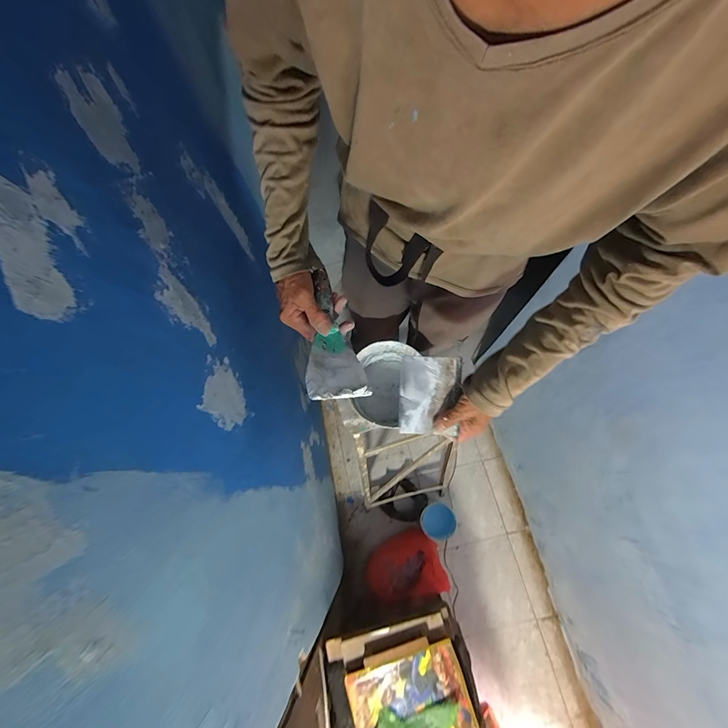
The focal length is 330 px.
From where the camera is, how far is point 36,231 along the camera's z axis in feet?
1.068

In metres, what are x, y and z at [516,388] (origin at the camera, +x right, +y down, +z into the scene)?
(0.196, 0.031, 0.422)

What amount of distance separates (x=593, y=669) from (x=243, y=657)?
1.843 metres

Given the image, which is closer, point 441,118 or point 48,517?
point 441,118

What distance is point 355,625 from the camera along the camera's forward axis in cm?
145.9

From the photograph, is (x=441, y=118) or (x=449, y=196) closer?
(x=441, y=118)

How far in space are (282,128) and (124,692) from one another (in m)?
0.608

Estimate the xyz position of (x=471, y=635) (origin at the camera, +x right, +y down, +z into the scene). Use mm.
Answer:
(544, 1375, 1660)

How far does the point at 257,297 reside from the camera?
1.207 meters

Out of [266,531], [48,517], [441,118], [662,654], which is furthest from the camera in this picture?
[662,654]

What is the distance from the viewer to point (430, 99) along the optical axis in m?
0.223

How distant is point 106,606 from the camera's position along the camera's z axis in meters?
0.314

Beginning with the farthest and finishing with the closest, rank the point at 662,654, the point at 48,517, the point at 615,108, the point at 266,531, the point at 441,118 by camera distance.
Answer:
the point at 662,654, the point at 266,531, the point at 48,517, the point at 441,118, the point at 615,108

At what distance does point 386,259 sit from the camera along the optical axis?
0.549 meters

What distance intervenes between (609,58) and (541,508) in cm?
196.4

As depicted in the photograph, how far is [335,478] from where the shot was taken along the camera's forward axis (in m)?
2.006

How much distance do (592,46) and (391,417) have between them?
646 mm

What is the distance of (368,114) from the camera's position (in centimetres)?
25.9

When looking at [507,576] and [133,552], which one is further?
[507,576]

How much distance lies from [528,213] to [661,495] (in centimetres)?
104.7

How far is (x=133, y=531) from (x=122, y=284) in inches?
12.30

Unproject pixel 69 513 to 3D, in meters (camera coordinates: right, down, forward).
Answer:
(-0.266, 0.136, 0.296)

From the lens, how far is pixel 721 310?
67.5 centimetres
